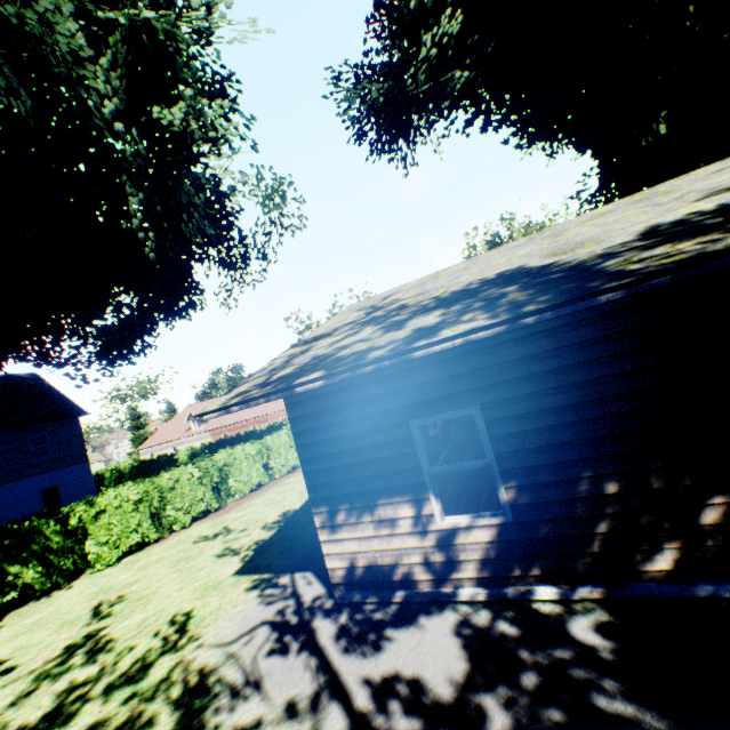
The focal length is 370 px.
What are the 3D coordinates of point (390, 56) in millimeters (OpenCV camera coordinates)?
(975, -11934, 14182)

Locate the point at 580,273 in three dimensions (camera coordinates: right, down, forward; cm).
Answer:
(235, -99, 397)

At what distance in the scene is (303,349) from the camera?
6948 mm

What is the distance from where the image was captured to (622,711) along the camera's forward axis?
3.18 meters

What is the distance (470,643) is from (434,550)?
117 centimetres

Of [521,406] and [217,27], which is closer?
[521,406]

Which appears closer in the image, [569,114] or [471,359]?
[471,359]

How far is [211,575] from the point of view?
28.5ft

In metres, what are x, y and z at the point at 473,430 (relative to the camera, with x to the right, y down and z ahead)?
(4.40, 2.65, 14.79)

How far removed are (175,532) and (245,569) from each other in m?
6.85

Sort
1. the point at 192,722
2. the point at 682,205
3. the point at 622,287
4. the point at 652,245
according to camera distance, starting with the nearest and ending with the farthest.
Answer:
1. the point at 622,287
2. the point at 652,245
3. the point at 192,722
4. the point at 682,205

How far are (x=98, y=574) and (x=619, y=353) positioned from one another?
14.7 m

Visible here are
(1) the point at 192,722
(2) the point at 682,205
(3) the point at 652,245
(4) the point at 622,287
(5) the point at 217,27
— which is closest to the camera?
(4) the point at 622,287

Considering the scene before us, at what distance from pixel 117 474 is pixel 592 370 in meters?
43.1

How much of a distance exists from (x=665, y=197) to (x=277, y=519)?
41.1ft

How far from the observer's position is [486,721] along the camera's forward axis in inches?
135

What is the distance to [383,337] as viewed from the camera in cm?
500

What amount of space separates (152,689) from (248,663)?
55.7 inches

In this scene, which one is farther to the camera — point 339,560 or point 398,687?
point 339,560

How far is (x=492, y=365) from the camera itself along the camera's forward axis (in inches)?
192

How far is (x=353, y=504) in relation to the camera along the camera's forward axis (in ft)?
19.1

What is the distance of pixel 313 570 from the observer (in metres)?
7.46

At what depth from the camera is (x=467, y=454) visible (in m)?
12.8
